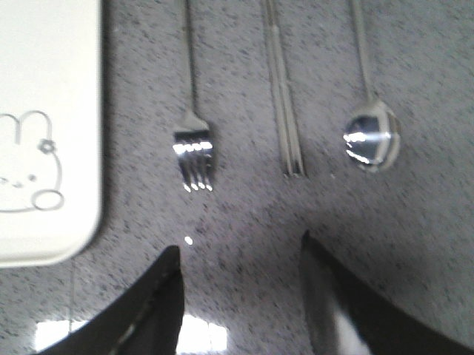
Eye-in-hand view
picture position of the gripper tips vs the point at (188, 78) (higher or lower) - lower
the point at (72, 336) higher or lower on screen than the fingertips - lower
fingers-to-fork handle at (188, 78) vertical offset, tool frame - 39 mm up
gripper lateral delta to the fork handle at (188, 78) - 38 mm left
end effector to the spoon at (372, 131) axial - 152 mm
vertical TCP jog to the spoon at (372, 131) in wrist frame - 6 mm up
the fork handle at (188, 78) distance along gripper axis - 178 mm
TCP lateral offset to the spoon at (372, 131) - 93 mm right
